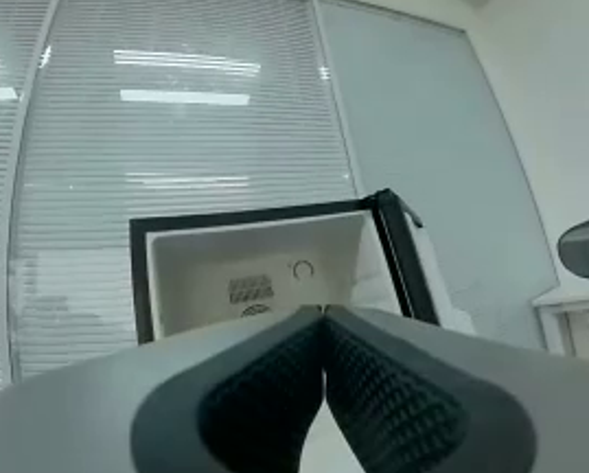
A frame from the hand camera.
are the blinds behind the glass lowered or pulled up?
The blinds are lowered.

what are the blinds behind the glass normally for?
They block light and give privacy.

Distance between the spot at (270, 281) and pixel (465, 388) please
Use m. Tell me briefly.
Around 0.7 m, point to point.

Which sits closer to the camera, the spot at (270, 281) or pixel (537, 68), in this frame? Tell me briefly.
The spot at (270, 281) is nearer.

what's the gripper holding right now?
Nothing, the fingers are closed and empty.

